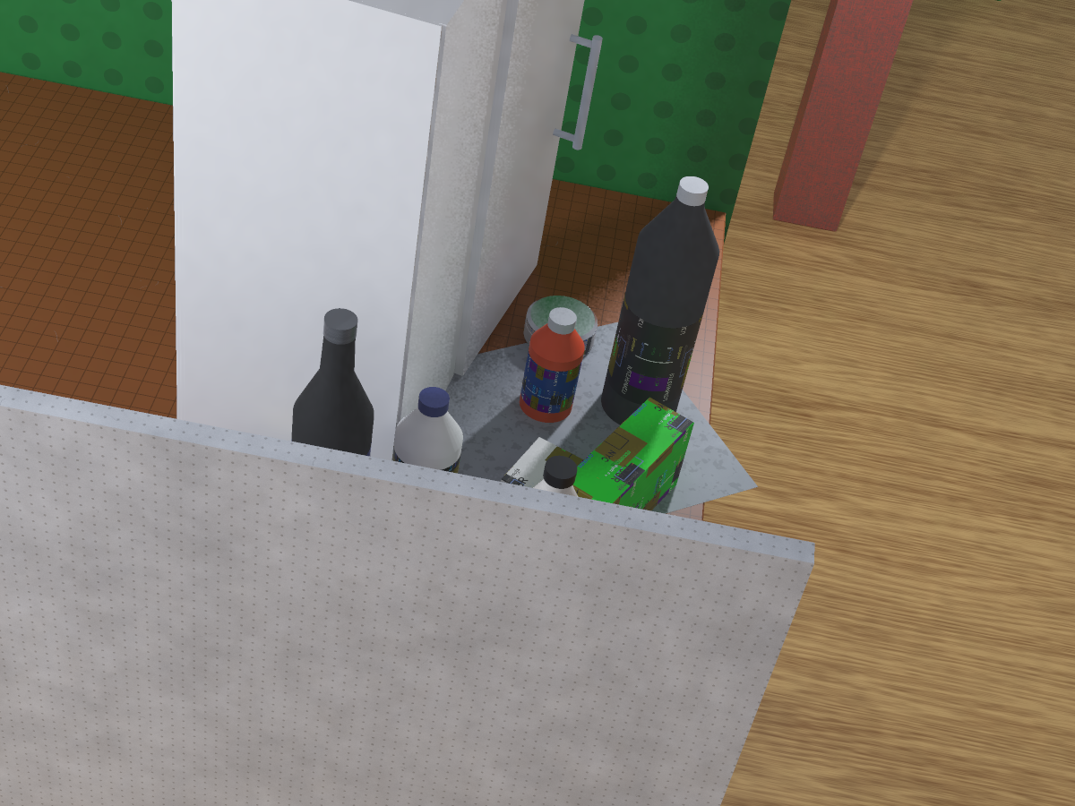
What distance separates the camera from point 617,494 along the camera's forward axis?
5.324 ft

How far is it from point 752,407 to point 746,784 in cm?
78.3

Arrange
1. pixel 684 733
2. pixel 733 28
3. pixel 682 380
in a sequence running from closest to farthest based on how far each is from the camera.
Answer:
pixel 684 733
pixel 682 380
pixel 733 28

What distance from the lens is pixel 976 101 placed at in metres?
3.71

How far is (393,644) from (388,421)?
17.00 inches

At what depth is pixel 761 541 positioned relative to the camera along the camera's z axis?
113.5 centimetres

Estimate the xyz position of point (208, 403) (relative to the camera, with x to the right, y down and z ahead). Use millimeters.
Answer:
(-345, 0, 1701)

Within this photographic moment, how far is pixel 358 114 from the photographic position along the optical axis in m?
1.41

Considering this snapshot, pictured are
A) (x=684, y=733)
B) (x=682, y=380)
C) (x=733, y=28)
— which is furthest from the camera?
(x=733, y=28)

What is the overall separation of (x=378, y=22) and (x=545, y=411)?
0.59 meters

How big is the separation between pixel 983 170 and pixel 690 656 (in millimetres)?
2535

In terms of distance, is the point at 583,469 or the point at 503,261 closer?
the point at 583,469

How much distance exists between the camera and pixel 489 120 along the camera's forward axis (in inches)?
63.98

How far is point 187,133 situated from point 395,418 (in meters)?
0.35

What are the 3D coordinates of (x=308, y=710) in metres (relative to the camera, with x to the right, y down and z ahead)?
(-0.186, 0.250, 1.316)

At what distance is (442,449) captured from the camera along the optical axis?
5.231 ft

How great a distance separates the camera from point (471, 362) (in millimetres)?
1877

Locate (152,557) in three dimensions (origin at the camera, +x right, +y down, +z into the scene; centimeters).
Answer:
(-28.8, 11.6, 121.4)

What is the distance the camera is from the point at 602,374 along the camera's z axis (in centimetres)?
190.0

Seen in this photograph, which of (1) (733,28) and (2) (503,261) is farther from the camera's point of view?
(1) (733,28)

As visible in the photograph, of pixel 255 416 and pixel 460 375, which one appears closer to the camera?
pixel 255 416

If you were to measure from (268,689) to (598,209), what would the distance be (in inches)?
39.85

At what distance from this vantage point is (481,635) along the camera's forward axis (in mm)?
1225
